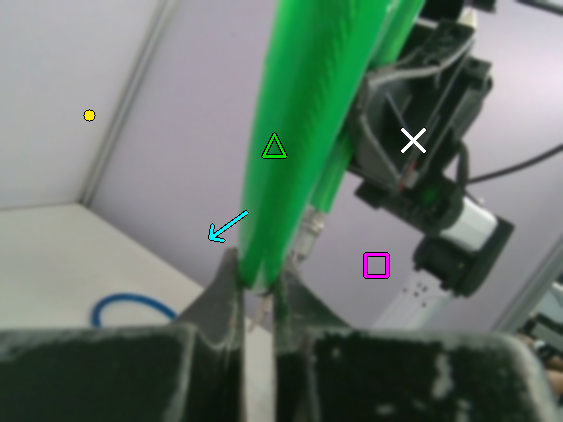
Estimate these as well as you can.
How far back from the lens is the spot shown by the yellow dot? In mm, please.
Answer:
884 millimetres.
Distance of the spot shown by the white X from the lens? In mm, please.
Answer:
217 millimetres.
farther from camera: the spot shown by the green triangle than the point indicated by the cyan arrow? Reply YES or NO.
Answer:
NO.
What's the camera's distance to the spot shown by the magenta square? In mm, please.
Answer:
865 millimetres.
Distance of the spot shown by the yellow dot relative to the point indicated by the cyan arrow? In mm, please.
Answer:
416 millimetres.
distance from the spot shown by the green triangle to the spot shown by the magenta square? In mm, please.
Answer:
832 millimetres.
